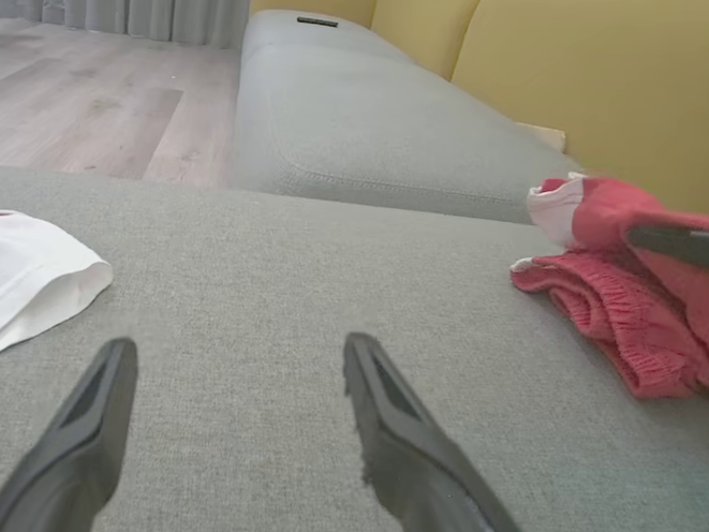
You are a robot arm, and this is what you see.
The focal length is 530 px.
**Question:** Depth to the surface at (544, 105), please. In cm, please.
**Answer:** 123.6 centimeters

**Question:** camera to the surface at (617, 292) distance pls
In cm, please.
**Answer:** 33.1 centimeters

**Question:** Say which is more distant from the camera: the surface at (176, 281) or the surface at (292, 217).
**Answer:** the surface at (292, 217)

